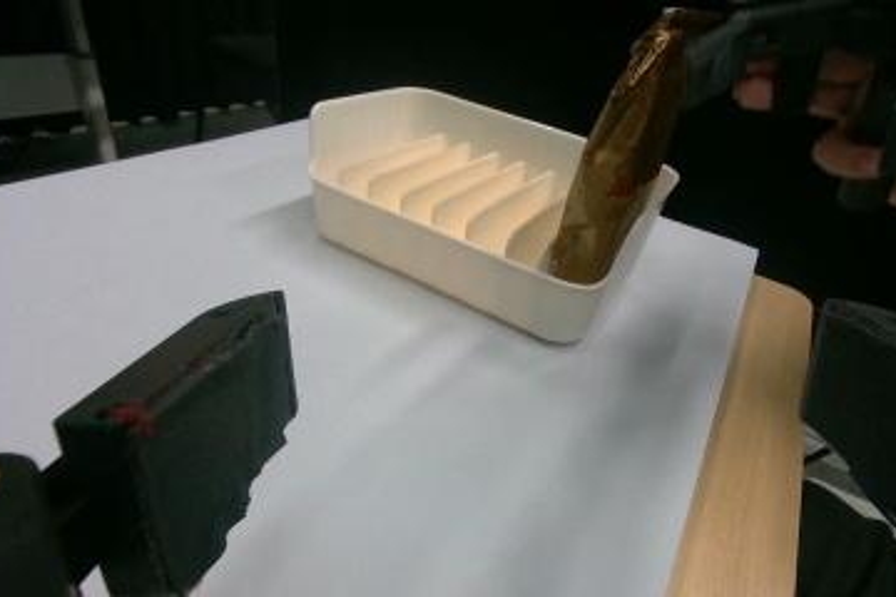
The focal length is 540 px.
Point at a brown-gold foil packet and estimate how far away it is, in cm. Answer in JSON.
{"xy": [628, 143], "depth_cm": 28.4}
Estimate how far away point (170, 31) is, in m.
2.08
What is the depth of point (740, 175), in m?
0.80
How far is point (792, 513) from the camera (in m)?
0.28
